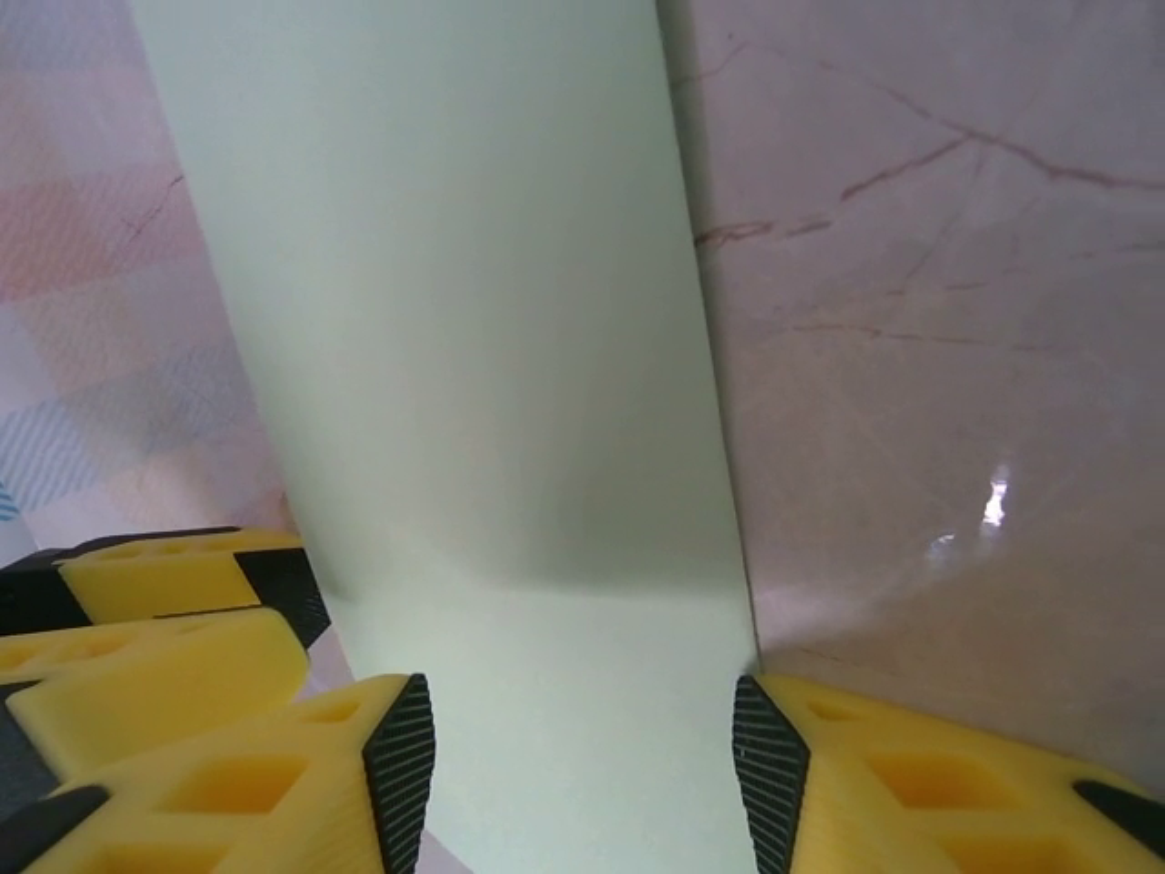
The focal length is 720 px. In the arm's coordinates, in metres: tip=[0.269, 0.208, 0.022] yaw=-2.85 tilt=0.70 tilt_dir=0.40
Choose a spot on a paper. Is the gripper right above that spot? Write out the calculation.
Paper: at (472, 326)
Spot straight below the gripper: (647, 646)
Error right in the image ≈ -0.029 m
Error up in the image ≈ 0.042 m
Image right, in the arm's axes = (cos(yaw), sin(yaw)) = (cos(-2.85), sin(-2.85)) = (-0.958, -0.287)
Image up, in the arm's axes = (-sin(yaw), cos(yaw)) = (0.287, -0.958)
Move = error right × image right + error up × image up = -0.029 × (-0.958, -0.287) + 0.042 × (0.287, -0.958) = (0.040, -0.032) m
Goal = tip + move = (0.269, 0.208) + (0.040, -0.032) = (0.309, 0.176) m
Length of the move = √(0.040² + (-0.032)²) = 0.051 m
Lined up (within 0.02 m)? 0.051 ≥ 0.02, so no
